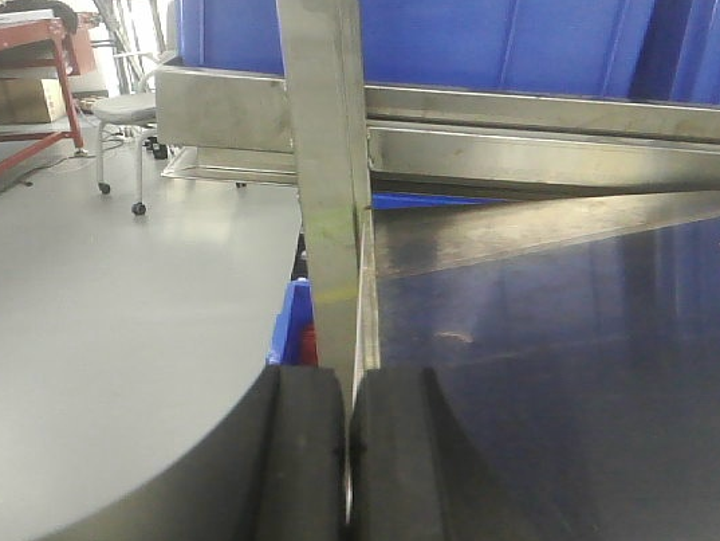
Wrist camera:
1. Is it more than 0.29 m from the camera to the spot at pixel 664,59? Answer yes or no.
yes
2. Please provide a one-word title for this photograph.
Workspace
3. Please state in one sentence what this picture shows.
The picture shows a shiny metal surface beside an upright metal post, with blue containers on a ledge behind it and a pale floor to the left.
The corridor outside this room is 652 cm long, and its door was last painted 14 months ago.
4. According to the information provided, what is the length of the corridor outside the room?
The corridor is 652 cm long.
5. how far between the spot at pixel 476,116 and the upright post at 326,168
A rough figure will do.
0.15 m
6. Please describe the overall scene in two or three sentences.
The scene is an indoor work area viewed from just above a reflective metal surface, with dark gripper fingers at the bottom of the frame. A metal post stands near the centre, and large blue containers rest on a metal ledge behind it. To the left, a pale grey floor extends towards a chair on casters and a red frame in the background.
